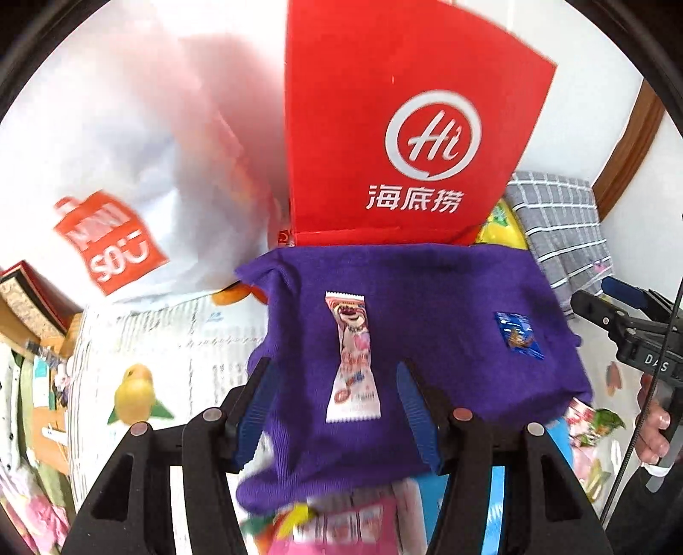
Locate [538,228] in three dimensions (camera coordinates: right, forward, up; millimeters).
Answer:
(281, 277, 94)

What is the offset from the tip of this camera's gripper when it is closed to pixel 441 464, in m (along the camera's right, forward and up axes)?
(0.031, -0.068, -0.015)

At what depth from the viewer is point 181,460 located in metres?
0.06

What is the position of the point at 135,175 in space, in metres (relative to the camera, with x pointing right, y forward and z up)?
(-0.119, 0.109, 0.072)

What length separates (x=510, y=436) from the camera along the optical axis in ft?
0.21

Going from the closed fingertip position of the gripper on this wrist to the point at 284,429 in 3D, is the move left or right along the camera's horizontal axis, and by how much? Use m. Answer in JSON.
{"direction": "left", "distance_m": 0.035}

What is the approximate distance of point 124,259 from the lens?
0.16m

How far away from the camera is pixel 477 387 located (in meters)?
0.21

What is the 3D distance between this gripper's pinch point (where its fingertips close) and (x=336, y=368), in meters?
0.09

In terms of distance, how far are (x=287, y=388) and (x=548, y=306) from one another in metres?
0.31

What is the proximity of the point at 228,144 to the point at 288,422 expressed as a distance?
22.0 centimetres

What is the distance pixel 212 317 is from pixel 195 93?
0.659ft

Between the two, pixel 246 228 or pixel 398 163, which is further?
pixel 246 228

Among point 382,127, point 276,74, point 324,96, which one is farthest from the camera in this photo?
point 276,74

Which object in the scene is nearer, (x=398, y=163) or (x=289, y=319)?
(x=398, y=163)

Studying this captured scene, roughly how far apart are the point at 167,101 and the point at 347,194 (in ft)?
0.52

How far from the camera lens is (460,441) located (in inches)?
2.54

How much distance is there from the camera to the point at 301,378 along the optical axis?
0.674 feet

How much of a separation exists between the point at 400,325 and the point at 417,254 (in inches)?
3.08

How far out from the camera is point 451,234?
0.27 metres

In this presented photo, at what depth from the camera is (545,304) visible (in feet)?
0.82

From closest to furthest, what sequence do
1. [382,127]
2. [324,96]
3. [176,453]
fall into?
[176,453]
[324,96]
[382,127]

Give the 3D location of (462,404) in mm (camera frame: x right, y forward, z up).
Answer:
(116, 206, -99)

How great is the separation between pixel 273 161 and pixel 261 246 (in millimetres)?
104

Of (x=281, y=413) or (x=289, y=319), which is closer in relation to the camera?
(x=281, y=413)

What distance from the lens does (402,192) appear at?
0.703ft

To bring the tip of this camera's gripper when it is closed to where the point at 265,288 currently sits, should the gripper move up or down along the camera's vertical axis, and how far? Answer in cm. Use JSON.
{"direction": "up", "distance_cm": 4.2}
